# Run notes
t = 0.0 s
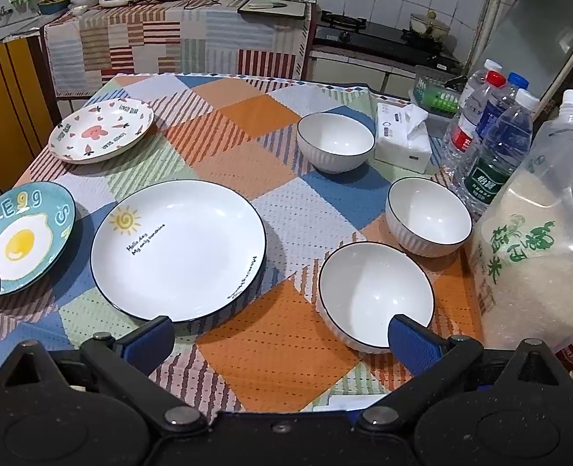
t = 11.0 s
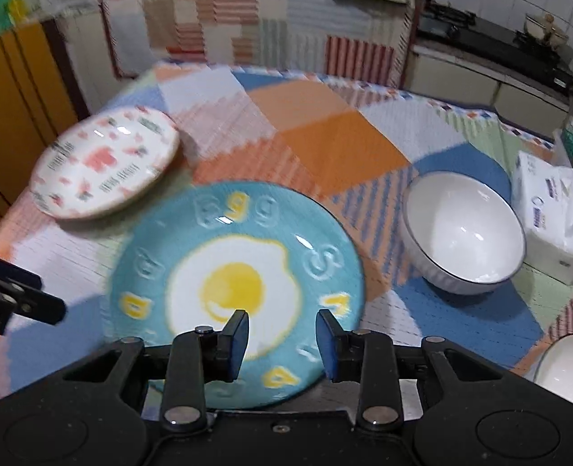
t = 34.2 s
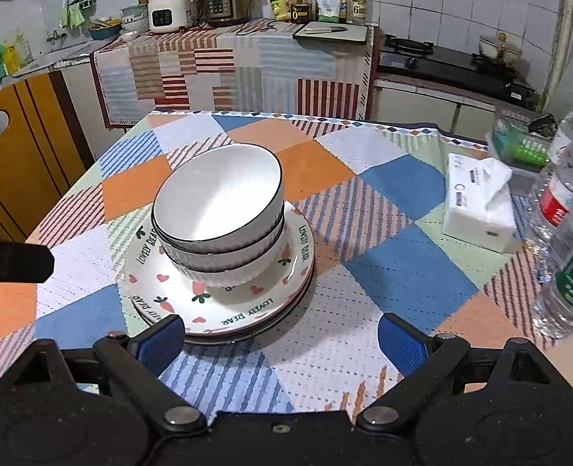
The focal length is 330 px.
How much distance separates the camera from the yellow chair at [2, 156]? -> Looks like 50.2 centimetres.
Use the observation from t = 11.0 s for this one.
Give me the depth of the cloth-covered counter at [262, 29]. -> Approximately 110.8 centimetres.
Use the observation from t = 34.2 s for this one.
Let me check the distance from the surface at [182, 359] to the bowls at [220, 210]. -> Estimated: 15.1 centimetres.
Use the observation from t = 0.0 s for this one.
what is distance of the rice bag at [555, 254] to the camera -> 25.1 centimetres, roughly.
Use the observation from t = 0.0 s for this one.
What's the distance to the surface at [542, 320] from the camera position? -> It's about 24.7 centimetres away.
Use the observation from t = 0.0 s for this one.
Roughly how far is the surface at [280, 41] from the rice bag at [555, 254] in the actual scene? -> It's about 133.8 centimetres.
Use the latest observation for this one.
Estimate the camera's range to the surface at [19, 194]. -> Maybe 55.3 centimetres.
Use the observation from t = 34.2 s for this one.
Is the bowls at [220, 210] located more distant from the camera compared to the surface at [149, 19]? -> nope
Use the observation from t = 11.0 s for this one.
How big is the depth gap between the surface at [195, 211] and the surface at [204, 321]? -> It's 5.0 centimetres deeper.
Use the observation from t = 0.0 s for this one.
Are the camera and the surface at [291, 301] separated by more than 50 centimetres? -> nope
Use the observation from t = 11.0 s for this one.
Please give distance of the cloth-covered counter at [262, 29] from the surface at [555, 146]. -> 109.2 centimetres or so.
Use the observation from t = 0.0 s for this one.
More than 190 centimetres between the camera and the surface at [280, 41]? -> nope
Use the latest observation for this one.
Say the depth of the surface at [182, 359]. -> Close to 30.1 centimetres.
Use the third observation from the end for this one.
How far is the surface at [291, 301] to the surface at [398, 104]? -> Just about 58.3 centimetres.
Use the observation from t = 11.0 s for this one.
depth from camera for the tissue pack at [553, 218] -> The tissue pack at [553, 218] sits about 26.4 centimetres away.
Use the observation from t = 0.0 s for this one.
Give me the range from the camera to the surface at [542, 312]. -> The depth is 24.7 centimetres.
